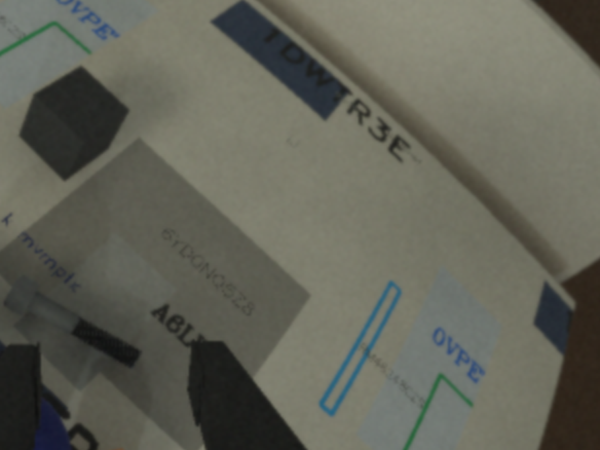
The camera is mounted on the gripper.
Query: Judging from the image, how far is the cube seen at [73, 121] from the bolt seen at [67, 320]?
A. 4.4 in
B. 3.0 in
C. 6.6 in
Result: A.
Query: Estimate depth: the bolt seen at [67, 320].
A. 6.8 in
B. 12.9 in
C. 3.6 in
Result: B.
Query: Does point [186, 285] fall at a range of less than 7 in from the camera?
A. No
B. Yes
Result: A.
Query: Please report the distance between the lens and the cube seen at [73, 121].
A. 6.4 in
B. 31.0 in
C. 2.9 in
D. 14.1 in
Result: D.
Query: How far from the camera would you say point [265, 427] is?
A. 8.5 in
B. 14.3 in
C. 5.0 in
D. 24.1 in
Result: C.
Query: Work out how far point [312, 37] is from the camera's viewpoint.
A. 53.0 in
B. 12.9 in
C. 26.2 in
Result: C.
Query: distance from camera to point [417, 275]?
A. 20.2 in
B. 11.8 in
C. 34.4 in
D. 6.9 in
Result: A.
